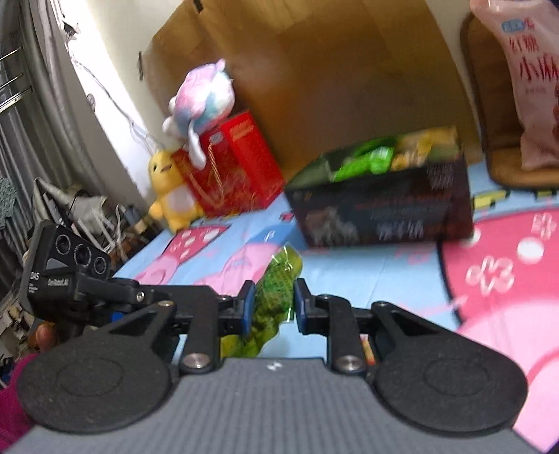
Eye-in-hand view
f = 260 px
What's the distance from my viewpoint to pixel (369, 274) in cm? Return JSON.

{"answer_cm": 23.1}

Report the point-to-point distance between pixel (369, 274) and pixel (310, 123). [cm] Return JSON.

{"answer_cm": 33.8}

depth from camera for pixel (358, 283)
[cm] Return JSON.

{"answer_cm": 22.8}

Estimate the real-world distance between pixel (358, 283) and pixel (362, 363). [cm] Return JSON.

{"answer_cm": 18.6}

